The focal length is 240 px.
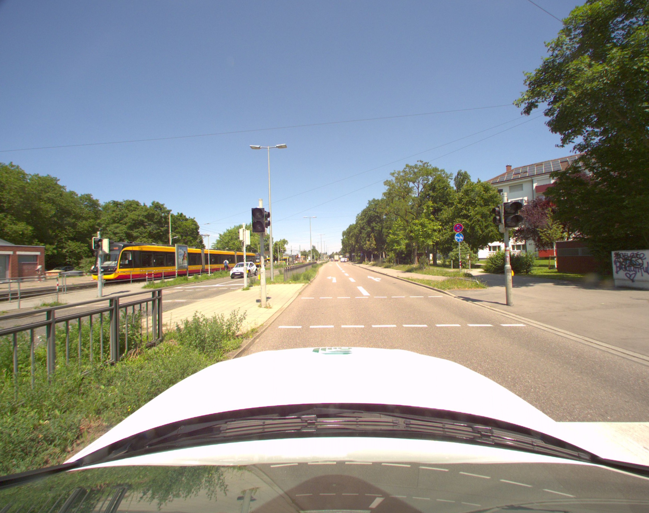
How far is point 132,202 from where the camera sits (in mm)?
54764

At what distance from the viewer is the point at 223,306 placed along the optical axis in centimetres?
752

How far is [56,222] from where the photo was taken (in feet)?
208

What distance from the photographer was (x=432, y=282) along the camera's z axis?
1270 cm

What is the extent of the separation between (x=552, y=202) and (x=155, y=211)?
6558cm

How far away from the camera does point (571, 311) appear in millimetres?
6110

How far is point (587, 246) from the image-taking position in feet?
38.8

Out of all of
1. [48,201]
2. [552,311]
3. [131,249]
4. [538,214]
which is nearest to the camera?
[552,311]

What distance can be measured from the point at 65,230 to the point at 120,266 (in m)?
61.0

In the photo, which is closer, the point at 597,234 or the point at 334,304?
the point at 334,304

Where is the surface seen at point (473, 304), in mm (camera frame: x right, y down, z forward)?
(4631, 1553, 7762)

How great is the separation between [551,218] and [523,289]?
23.0ft

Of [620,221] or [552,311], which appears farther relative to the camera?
[620,221]

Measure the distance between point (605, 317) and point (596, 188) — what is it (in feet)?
37.3

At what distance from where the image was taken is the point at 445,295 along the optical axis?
9.54 meters

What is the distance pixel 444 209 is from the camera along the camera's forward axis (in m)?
37.9

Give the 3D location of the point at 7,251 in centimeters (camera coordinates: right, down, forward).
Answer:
(-2812, -31, 2122)

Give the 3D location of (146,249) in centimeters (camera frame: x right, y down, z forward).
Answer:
(-1719, -50, 2289)

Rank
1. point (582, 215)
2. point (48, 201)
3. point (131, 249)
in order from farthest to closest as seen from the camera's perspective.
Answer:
1. point (48, 201)
2. point (131, 249)
3. point (582, 215)

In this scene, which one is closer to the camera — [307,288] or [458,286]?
[458,286]

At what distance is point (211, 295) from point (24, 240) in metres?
59.8

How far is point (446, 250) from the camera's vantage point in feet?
99.9

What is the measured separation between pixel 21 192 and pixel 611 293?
244 feet
